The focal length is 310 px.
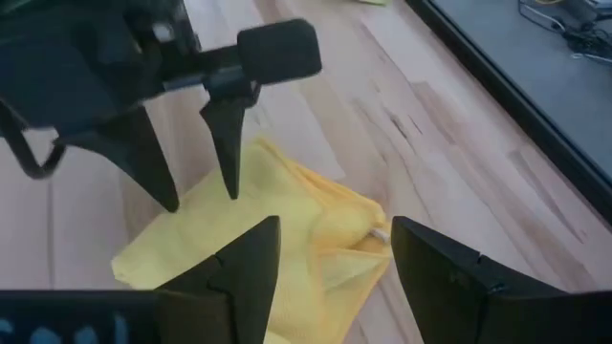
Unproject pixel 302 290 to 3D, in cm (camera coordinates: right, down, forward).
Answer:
(-0.3, 7.9, 21.0)

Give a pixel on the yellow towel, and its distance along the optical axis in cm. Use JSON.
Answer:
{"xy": [288, 240], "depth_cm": 22.8}

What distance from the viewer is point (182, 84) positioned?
17.2cm

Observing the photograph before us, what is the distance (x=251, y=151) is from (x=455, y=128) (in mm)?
220

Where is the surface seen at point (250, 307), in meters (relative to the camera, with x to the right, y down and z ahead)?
(-0.013, 0.030, 0.070)

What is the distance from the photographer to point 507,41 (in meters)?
2.143

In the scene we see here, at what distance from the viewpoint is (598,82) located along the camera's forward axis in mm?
2032

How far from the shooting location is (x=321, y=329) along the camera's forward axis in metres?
0.204

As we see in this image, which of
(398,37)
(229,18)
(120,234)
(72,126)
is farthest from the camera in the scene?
(398,37)

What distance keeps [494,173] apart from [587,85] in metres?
2.428

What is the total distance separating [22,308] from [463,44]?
46.5 centimetres

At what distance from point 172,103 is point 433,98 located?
0.276m

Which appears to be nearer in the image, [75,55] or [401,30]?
[75,55]

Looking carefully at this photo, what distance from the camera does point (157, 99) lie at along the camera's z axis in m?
0.285

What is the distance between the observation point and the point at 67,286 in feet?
0.637

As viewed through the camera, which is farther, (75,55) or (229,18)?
(229,18)

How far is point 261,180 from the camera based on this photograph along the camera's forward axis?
0.807 feet

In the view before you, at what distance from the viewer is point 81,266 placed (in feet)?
0.661
